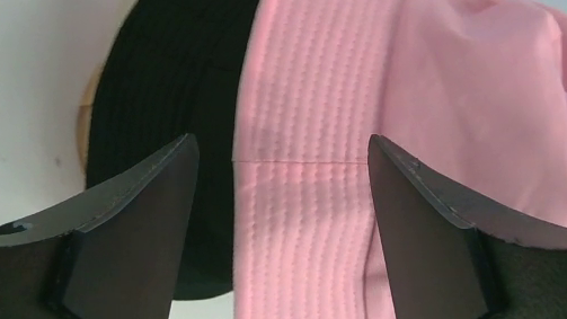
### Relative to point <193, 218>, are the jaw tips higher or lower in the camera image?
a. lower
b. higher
b. higher

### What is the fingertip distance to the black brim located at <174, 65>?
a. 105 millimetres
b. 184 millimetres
a. 105 millimetres

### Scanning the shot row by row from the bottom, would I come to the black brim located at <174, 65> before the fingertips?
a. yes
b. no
b. no

